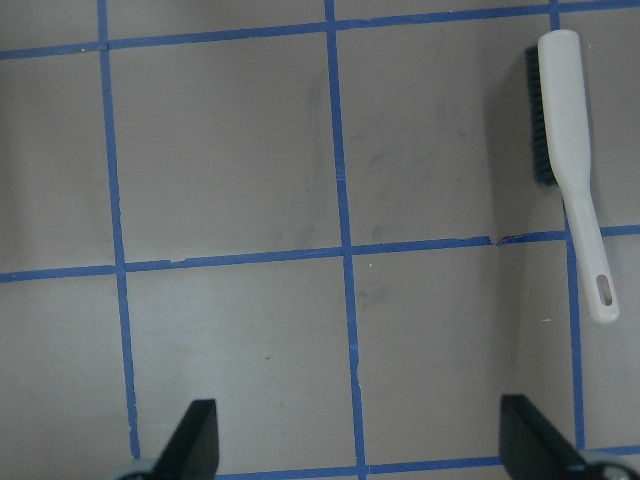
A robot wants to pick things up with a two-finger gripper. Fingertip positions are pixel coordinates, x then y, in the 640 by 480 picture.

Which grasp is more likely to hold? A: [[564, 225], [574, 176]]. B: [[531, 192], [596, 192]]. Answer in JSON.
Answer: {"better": "B", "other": "too_narrow"}

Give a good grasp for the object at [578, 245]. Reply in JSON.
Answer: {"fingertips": [[520, 178], [598, 171]]}

